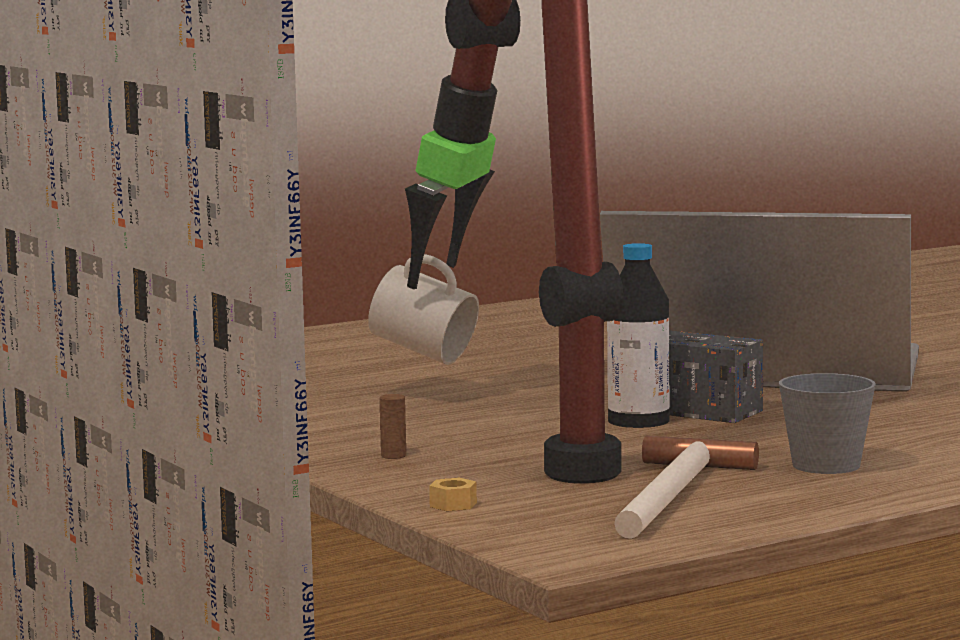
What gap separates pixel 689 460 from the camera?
2.05m

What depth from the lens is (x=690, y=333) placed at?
7.805ft

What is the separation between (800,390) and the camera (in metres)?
2.07

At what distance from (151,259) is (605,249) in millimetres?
786

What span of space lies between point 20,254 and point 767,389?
879 millimetres

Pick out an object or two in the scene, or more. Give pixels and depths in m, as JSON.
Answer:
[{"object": "hammer", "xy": [679, 473], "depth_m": 2.006}, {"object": "cylinder", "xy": [392, 426], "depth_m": 2.168}]

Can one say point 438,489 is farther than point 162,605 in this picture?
Yes

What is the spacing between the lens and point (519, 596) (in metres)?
1.78

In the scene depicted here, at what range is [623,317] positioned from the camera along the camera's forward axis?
2270mm

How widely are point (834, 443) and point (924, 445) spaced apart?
159 mm

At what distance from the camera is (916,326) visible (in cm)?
281.9

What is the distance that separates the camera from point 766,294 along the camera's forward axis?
2414 millimetres

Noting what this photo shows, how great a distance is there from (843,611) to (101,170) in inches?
121.12

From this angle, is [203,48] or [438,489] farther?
[438,489]

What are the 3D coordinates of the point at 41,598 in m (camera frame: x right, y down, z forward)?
(-0.417, 0.265, 2.077)

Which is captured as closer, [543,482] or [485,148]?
[543,482]

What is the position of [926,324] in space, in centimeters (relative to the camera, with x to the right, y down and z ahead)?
(57.9, 0.6, 283.1)

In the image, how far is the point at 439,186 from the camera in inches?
91.15
